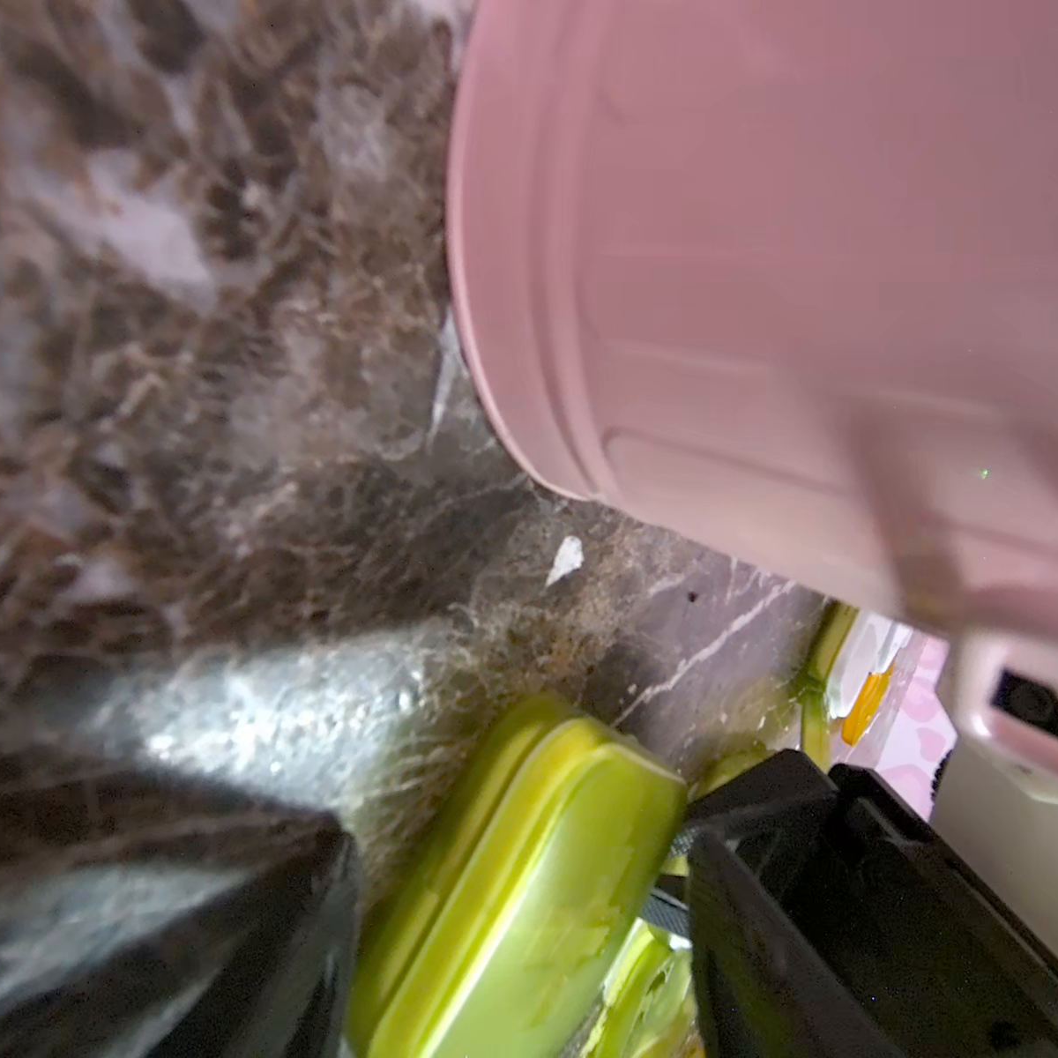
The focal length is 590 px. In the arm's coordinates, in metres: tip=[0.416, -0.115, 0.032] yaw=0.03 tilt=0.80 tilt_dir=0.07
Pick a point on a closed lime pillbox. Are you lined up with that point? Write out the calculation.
Closed lime pillbox: at (520, 905)
Where the gripper would land if lowered vertically: (483, 826)
Offset right in the picture ≈ 0.001 m
Offset up in the picture ≈ -0.013 m
Picture right, in the arm's axes = (cos(yaw), sin(yaw)) = (cos(0.03), sin(0.03)) = (1.000, 0.030)
Picture up, in the arm's axes = (-sin(yaw), cos(yaw)) = (-0.030, 1.000)
Move = offset right * picture right + offset up * picture up = 0.001 * (1.000, 0.030) + (-0.013) * (-0.030, 1.000) = (0.001, -0.013) m
Goal = tip + move = (0.416, -0.115) + (0.001, -0.013) = (0.417, -0.128) m
Length of the move = sqrt(0.001^2 + (-0.013)^2) = 0.013 m
Lined up (within 0.02 m)? 0.013 < 0.02, so yes
